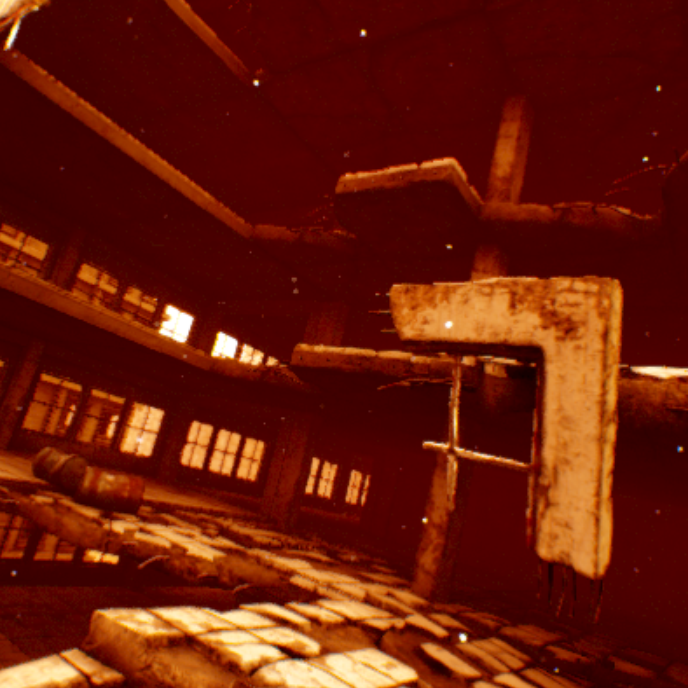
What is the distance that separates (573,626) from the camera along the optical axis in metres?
10.0

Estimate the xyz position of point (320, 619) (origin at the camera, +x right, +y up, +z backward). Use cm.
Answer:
(-25, -263, -542)

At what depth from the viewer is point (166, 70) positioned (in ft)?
38.3

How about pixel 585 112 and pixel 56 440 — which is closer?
pixel 585 112

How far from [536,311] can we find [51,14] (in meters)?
11.9

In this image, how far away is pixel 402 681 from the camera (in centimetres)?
422

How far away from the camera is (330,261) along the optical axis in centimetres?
1208

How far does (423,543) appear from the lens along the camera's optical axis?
8720 millimetres

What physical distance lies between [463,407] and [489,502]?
350 inches

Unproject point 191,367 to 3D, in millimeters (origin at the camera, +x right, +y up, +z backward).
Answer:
(-3177, -468, -11267)

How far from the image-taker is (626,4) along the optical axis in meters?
8.36

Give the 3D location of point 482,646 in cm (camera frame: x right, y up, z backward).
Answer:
(154, -342, -659)

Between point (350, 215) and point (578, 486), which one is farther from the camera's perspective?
point (350, 215)

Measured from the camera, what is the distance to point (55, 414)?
2950cm

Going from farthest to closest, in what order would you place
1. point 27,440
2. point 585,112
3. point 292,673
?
point 27,440
point 585,112
point 292,673

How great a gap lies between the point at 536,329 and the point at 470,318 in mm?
495

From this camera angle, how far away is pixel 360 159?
13.5 meters

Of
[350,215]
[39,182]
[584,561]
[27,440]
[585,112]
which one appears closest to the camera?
[584,561]

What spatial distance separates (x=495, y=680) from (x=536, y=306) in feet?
12.5

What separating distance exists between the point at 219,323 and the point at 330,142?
272 inches

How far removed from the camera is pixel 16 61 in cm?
774

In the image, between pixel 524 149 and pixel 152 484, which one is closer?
pixel 524 149

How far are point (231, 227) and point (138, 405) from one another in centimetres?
2546
